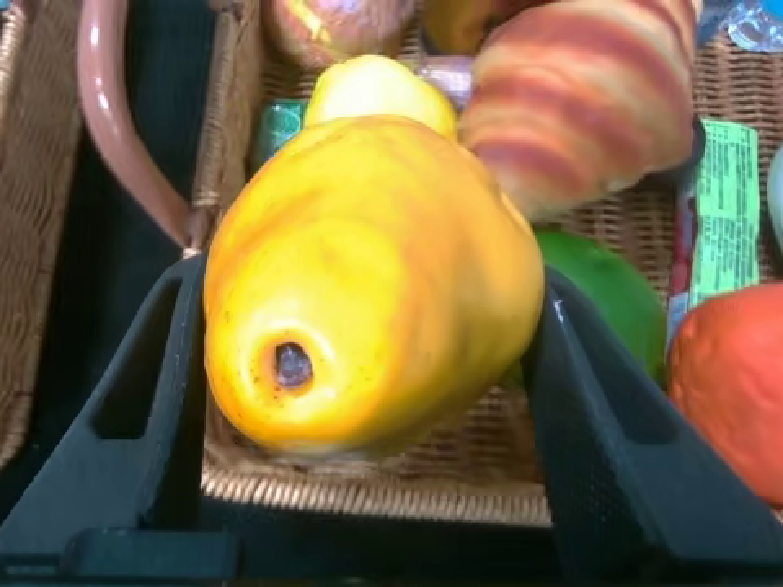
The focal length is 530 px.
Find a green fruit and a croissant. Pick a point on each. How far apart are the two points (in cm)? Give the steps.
Green fruit: pixel (599, 271), depth ~ 18.7 cm
Croissant: pixel (578, 113), depth ~ 17.9 cm
Difference across the image ~ 5.5 cm
Depth difference = 18.7 - 17.9 = 0.8 cm
Total distance = sqrt(difference across the image**2 + depth difference**2) = sqrt(5.5**2 + 0.8**2) = 5.6 cm
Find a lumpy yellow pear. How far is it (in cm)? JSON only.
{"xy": [376, 284], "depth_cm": 8.4}
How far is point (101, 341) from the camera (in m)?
0.26
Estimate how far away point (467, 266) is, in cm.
9.8
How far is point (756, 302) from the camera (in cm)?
17.3
